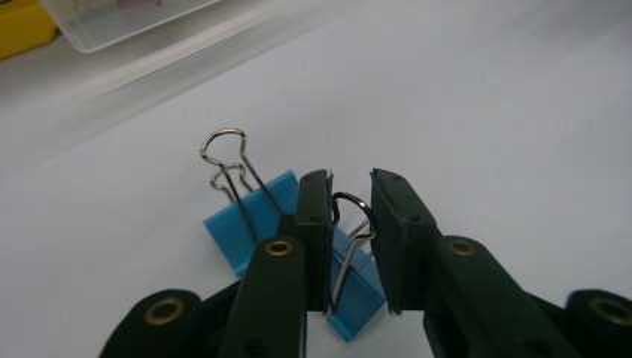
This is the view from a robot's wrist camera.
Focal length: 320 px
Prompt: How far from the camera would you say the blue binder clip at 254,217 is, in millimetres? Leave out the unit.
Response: 135

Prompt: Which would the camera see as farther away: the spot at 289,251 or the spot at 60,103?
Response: spot at 60,103

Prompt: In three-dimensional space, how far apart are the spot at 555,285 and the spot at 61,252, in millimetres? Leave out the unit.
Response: 217

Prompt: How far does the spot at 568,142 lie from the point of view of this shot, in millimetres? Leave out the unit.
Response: 172

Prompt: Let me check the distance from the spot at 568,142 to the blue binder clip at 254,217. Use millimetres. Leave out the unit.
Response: 169

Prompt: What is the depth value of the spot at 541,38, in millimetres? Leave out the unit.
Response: 219

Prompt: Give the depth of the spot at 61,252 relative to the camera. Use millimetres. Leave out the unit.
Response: 146

